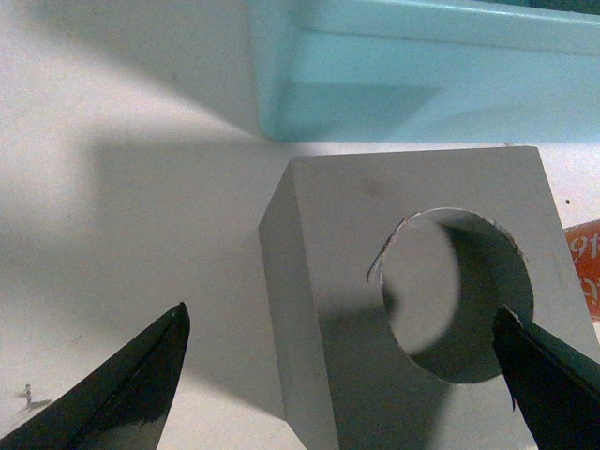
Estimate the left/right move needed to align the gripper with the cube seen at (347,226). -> Right by 0.4 centimeters
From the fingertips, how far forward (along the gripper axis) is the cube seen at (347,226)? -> 1.2 centimeters
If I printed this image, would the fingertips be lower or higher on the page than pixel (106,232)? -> Lower
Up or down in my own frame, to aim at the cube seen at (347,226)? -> Up
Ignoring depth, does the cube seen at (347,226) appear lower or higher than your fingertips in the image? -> Higher
